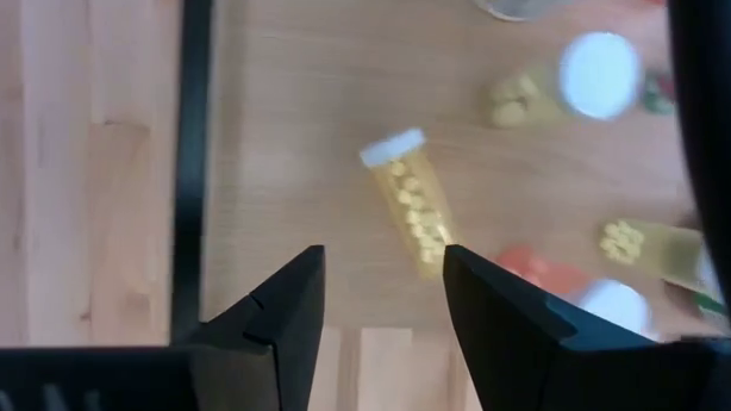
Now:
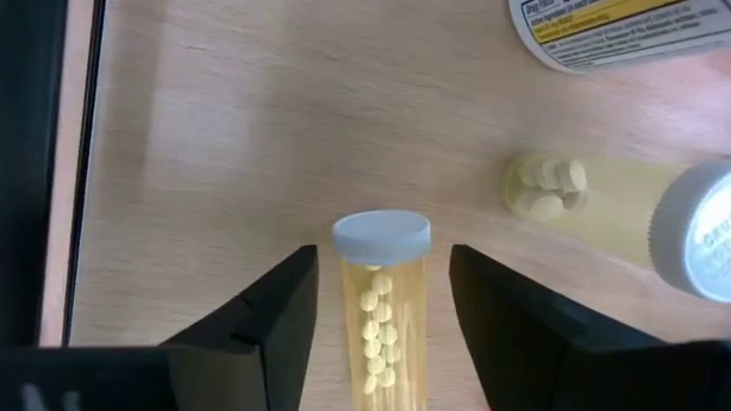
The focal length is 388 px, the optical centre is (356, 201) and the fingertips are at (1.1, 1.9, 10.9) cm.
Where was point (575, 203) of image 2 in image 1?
[530, 103]
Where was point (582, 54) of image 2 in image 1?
[514, 2]
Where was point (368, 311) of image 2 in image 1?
[406, 204]
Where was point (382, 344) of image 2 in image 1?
[424, 227]
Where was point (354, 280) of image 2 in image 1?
[388, 185]
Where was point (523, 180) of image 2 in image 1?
[494, 99]
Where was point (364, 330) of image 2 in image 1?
[407, 217]
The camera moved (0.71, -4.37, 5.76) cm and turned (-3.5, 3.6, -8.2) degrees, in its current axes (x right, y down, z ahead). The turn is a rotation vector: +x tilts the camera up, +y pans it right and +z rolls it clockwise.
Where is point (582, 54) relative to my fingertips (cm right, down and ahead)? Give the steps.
Match in image 1: (514, 2)
Lens distortion: small
Without the rotation = (514, 2) rotated by (3.5, -3.6, 8.2) degrees = (519, 0)
Disparity in x = 519 - 582 = -63 px
Pixels from centre = 519 - 356 = 163 px
Depth = (focal length * move right - pixels from centre * move ahead) / disparity = (388 * 0.71 - 163 * 5.76) / (-63) = (275.48 - 938.88) / (-63) = -663.4 / (-63) = 10.5 cm
Right of the camera = (x - centre x) * depth / focal length = (582 - 356) * 10.5 / 388 = 6.1 cm
Down from the camera = (y - centre y) * depth / focal length = (54 - 201) * 10.5 / 388 = -4.0 cm
From the fingertips = (right, down, depth) - fingertips = (6.1, -4.0, 10.5) - (1.1, 1.9, 10.9) = (5.0, -5.9, -0.4) cm
Would the fingertips close on that exact spot? no
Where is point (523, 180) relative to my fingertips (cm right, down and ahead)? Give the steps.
Match in image 1: (494, 99)
Lens distortion: small
Without the rotation = (494, 99) rotated by (3.5, -3.6, 8.2) degrees = (484, 95)
Disparity in y = 95 - 180 = -85 px
Pixels from centre = 95 - 201 = -106 px
Depth = (focal length * move down - pixels from centre * move ahead) / disparity = (388 * (-4.37) - (-106) * 5.76) / (-85) = (-1695.56 - (-610.56)) / (-85) = -1085 / (-85) = 12.8 cm
Right of the camera = (x - centre x) * depth / focal length = (523 - 356) * 12.8 / 388 = 5.5 cm
Down from the camera = (y - centre y) * depth / focal length = (180 - 201) * 12.8 / 388 = -0.7 cm
From the fingertips = (right, down, depth) - fingertips = (5.5, -0.7, 12.8) - (1.1, 1.9, 10.9) = (4.4, -2.6, 1.9) cm
Would the fingertips close on that exact spot? no
